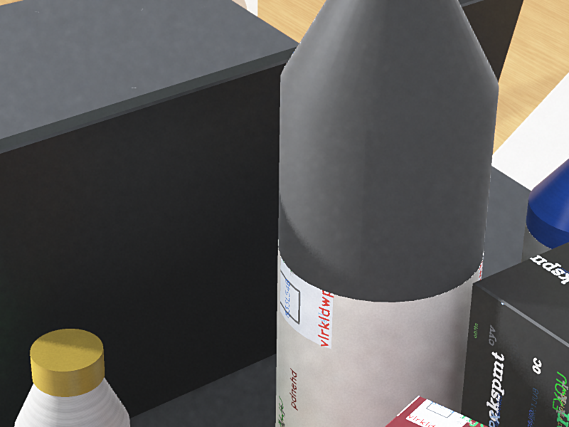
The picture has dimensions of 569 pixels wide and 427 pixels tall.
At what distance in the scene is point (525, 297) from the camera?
0.601m

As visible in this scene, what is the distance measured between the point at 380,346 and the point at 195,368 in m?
0.198

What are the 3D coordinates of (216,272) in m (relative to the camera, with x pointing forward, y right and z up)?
(0.757, -0.034, -0.030)

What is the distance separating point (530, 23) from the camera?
10.685ft

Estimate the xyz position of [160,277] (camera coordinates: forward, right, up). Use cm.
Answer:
(73.0, -6.0, -3.1)

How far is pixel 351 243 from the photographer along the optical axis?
1.974ft

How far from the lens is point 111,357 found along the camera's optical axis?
2.449 ft

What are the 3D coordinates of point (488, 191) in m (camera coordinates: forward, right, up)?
(0.622, 0.084, 0.009)

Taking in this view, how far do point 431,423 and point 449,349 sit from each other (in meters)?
0.103

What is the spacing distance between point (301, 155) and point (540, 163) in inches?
47.52

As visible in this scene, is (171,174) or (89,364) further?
(171,174)

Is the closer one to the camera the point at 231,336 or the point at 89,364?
the point at 89,364

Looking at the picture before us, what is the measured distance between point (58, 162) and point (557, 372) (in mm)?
221

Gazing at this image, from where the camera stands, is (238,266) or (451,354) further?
(238,266)

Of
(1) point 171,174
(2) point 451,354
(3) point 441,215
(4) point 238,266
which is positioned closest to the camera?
(3) point 441,215

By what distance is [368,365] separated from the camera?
24.79 inches

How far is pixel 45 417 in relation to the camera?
0.626 meters

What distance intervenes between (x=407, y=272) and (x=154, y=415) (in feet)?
0.777

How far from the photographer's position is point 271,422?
0.792 meters

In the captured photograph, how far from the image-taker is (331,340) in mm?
629

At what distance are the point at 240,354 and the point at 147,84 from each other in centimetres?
36.7

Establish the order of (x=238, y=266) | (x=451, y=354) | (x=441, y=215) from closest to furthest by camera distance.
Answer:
(x=441, y=215)
(x=451, y=354)
(x=238, y=266)

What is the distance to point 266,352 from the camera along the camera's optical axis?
835mm
